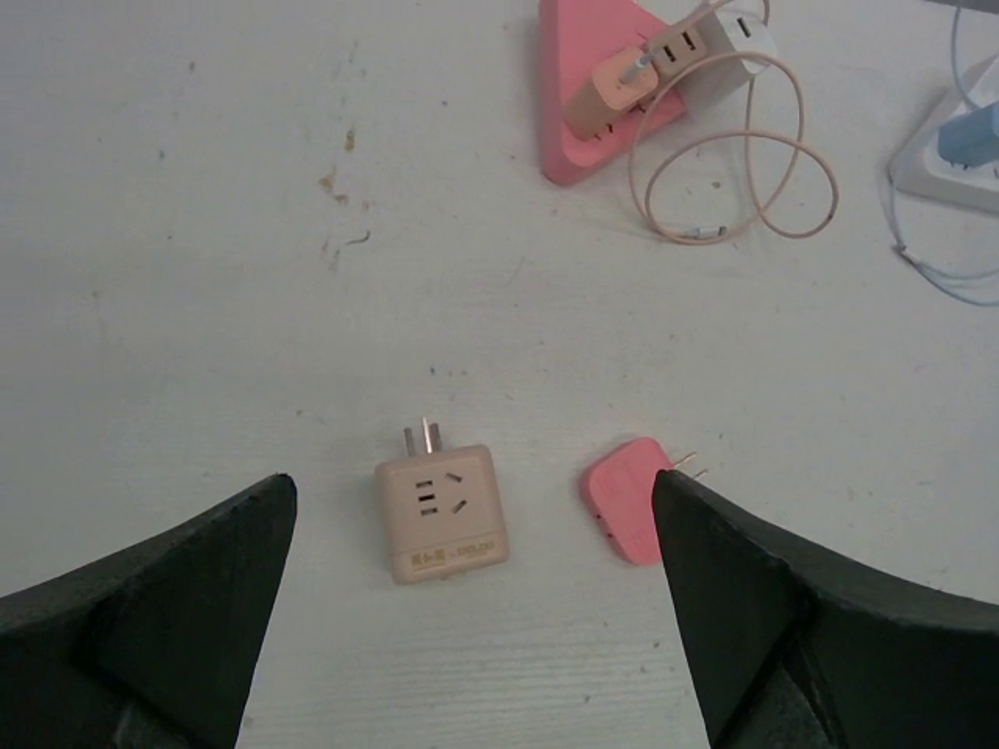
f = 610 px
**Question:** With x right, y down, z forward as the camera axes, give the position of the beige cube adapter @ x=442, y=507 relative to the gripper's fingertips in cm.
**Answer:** (-2.3, 3.5, 13.4)

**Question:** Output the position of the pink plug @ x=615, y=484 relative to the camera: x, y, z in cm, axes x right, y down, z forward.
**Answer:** (6.1, 6.0, 34.8)

